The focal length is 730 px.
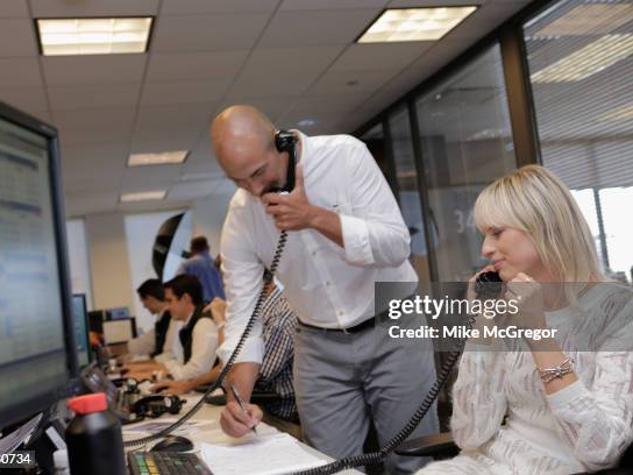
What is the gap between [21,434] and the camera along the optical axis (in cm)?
117

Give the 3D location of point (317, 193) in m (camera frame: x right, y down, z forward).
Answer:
(0.00, -0.13, 2.11)

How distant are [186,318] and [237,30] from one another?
6.05 ft

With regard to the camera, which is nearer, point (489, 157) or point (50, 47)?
point (50, 47)

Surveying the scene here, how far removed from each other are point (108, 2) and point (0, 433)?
9.89 feet

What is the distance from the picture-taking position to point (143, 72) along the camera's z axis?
502 centimetres

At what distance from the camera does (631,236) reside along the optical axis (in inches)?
160

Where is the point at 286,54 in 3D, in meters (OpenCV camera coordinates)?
(-0.20, -1.26, 5.05)

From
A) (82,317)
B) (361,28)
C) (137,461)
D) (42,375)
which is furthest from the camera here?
(361,28)

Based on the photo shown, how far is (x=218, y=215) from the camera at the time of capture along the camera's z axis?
39.6ft

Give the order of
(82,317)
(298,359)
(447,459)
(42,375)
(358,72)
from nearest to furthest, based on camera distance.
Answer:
(42,375)
(447,459)
(298,359)
(82,317)
(358,72)

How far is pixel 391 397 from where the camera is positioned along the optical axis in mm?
2090

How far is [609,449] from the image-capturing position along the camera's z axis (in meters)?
1.29

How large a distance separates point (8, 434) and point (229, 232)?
102 cm

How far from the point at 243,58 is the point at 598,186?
2438 millimetres

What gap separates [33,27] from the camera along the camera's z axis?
13.1 ft

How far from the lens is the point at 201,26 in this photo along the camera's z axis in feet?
14.0

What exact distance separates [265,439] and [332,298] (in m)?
0.55

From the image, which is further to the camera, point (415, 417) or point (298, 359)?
point (298, 359)

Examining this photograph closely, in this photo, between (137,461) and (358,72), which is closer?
(137,461)

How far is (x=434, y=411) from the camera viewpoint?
89.7 inches

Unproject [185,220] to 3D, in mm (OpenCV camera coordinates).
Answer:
(-1996, -257, 11188)

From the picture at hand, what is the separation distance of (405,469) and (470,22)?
376 centimetres
